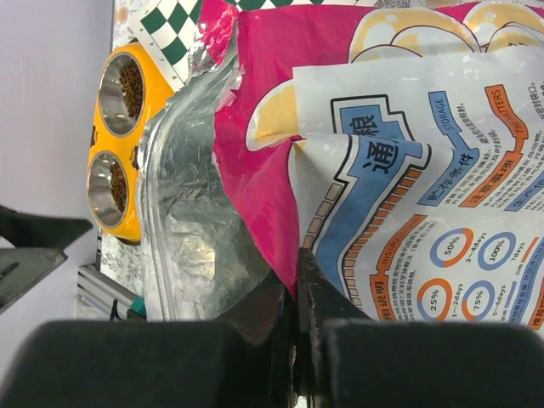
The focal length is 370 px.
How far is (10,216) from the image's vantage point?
40.4 centimetres

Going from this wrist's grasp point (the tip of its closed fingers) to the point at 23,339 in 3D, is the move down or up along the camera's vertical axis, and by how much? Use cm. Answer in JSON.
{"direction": "down", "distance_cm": 26.6}

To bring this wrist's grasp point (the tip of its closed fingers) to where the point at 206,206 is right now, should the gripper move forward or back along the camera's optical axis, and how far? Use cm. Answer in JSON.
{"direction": "forward", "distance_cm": 2.4}

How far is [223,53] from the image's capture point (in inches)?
6.80

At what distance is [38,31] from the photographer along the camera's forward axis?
700mm

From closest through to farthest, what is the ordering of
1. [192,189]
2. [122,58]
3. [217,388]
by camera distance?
[217,388] → [192,189] → [122,58]

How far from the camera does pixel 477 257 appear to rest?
186 millimetres

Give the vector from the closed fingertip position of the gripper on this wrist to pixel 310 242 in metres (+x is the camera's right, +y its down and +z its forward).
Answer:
(0.006, -0.004, 0.006)

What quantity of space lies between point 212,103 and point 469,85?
122 millimetres

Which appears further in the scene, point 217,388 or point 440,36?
point 440,36

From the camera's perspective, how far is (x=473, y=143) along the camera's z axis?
0.539 feet

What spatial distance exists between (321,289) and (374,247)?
0.260ft

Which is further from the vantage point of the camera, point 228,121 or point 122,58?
point 122,58

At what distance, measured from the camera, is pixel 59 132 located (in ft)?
2.52

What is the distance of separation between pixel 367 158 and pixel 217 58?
8.5 cm

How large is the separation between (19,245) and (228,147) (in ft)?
1.19

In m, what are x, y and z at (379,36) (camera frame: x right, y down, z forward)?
(0.051, -0.080, 0.172)

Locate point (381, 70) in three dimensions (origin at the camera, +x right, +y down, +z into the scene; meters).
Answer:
(0.049, -0.060, 0.163)

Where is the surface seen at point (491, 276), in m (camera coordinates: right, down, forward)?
(0.121, 0.040, 0.193)

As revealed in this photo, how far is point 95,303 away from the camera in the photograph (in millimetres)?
834

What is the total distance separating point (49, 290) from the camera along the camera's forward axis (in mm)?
825

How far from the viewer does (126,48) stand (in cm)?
61.2

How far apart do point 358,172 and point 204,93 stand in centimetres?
8.1

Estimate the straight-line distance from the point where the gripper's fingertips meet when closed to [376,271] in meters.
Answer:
0.05

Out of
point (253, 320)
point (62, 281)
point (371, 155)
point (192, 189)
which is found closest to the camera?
point (253, 320)

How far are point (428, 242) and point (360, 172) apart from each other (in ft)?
0.19
